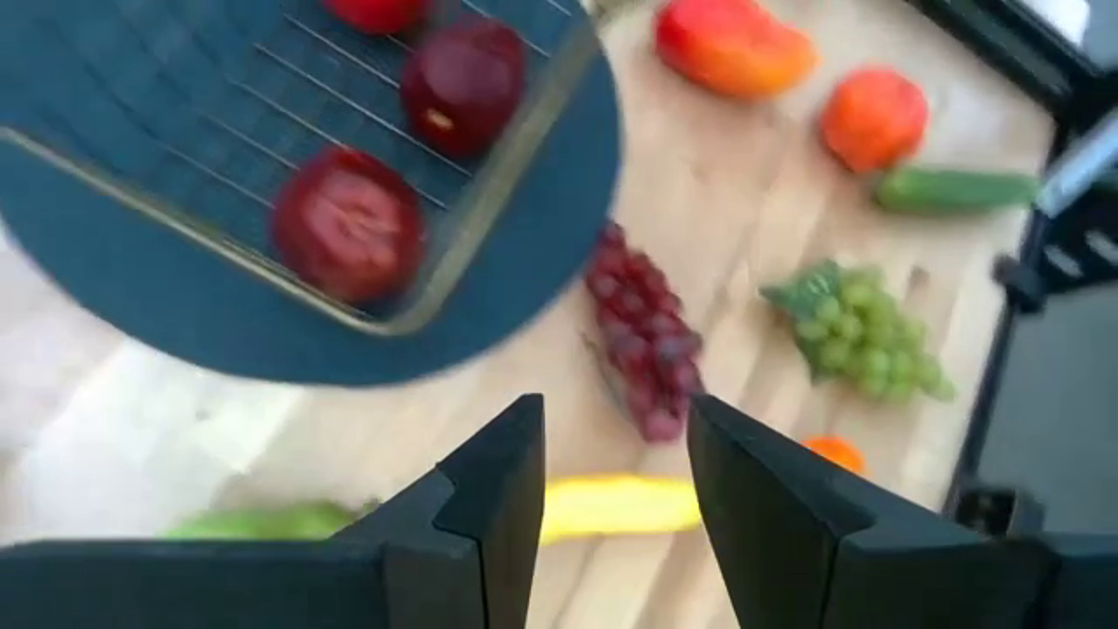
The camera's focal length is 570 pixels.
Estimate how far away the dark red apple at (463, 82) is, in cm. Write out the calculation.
Real size: about 6.4 cm
Endpoints: (417, 51), (513, 115)
Apparent size = sqrt((513 - 417)^2 + (115 - 51)^2) = 115 px
Depth = focal length * real size / apparent size = 570 * 6.4 / 115 = 31.7 cm
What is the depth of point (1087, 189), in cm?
58.9
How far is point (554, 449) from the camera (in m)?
0.347
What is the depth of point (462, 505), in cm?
6.4
